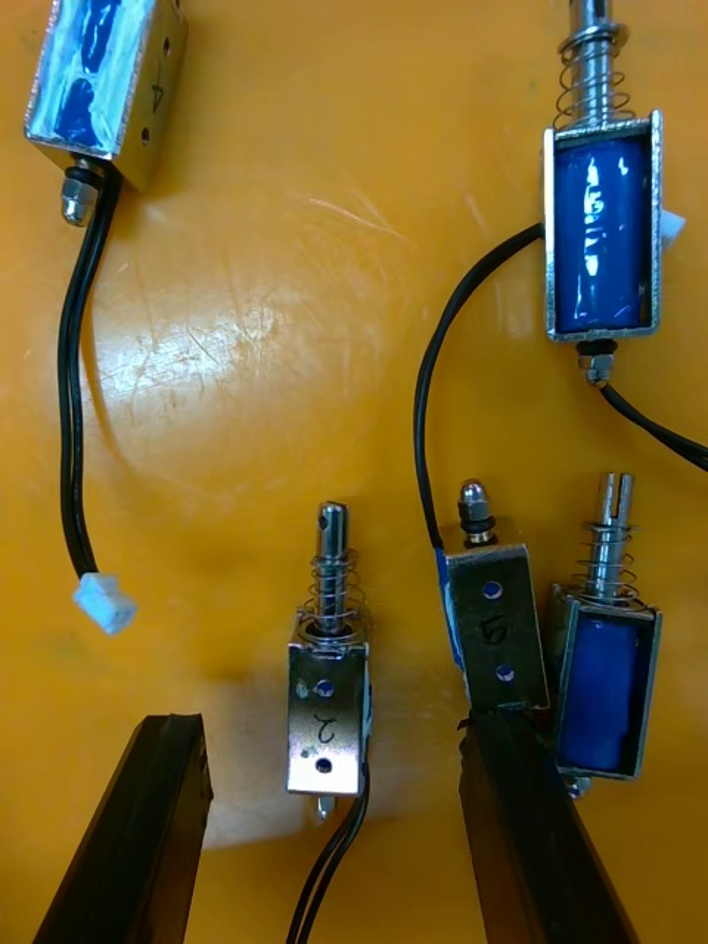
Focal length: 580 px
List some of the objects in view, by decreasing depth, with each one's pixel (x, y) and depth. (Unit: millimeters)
- blue metal solenoid: [604, 660], 97 mm
- blue metal solenoid: [604, 162], 82 mm

